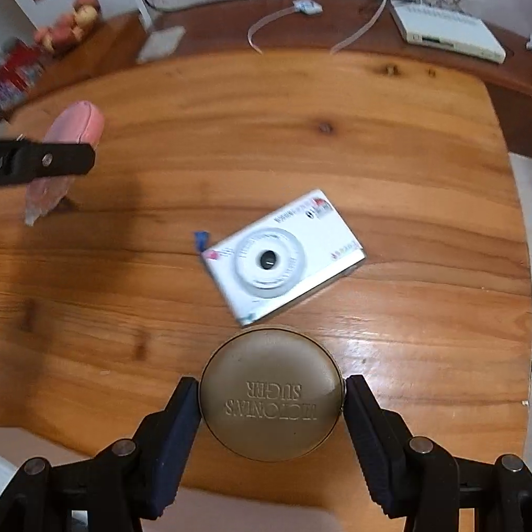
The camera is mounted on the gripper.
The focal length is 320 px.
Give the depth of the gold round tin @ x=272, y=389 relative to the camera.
~10.5 cm
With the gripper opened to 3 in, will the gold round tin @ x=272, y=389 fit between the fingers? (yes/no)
yes
